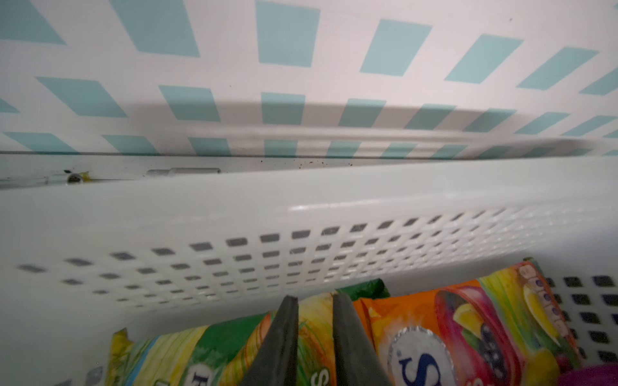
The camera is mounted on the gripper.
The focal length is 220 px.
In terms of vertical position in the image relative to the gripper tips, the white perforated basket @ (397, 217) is further up.
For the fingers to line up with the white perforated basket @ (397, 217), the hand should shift 31 millimetres to the right.
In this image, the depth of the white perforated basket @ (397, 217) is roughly 79 millimetres.
